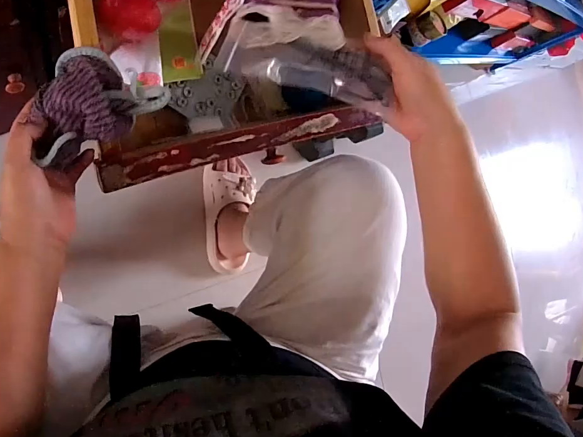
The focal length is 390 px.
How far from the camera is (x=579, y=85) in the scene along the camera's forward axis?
1.830 meters

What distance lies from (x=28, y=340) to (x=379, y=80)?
0.368 meters

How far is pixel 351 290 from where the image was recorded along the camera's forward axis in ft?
1.368

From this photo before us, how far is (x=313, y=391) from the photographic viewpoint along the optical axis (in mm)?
251

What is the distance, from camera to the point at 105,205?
0.678 meters

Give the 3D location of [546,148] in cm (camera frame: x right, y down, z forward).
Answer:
(124.4, -31.8, 153.2)

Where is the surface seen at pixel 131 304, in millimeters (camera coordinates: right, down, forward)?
(-305, 169, 682)

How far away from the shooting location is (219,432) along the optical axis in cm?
20.9

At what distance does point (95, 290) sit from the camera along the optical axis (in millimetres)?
653

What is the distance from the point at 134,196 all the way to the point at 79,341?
430 mm

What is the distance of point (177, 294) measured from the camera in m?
0.734

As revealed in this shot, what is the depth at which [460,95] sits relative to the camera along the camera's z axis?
1.405 metres

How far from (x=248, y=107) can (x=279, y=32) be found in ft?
0.473

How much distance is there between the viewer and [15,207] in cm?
23.1

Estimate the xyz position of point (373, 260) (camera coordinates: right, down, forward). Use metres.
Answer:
(0.090, 0.046, 0.414)

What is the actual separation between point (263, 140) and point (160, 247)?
17.94 inches
